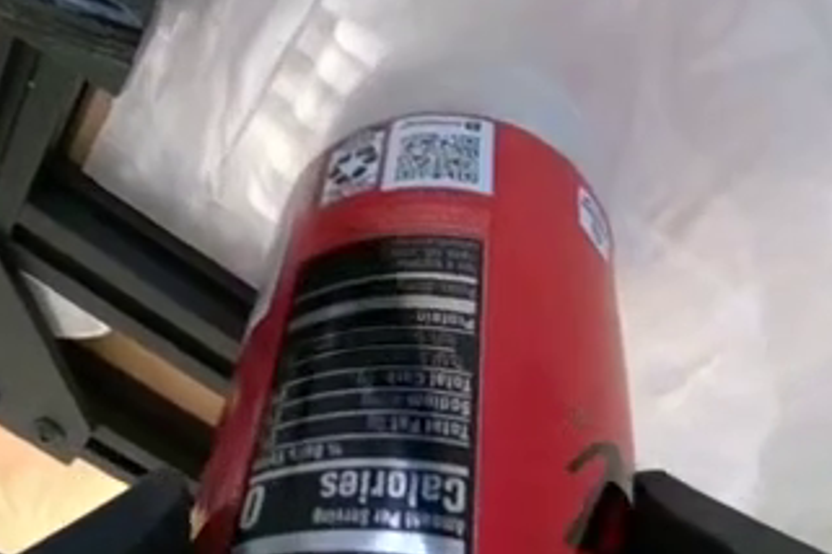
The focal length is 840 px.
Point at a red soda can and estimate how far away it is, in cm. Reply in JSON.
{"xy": [431, 443], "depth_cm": 9.4}
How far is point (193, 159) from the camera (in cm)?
18.2
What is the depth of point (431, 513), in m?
0.09
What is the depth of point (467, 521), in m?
0.09
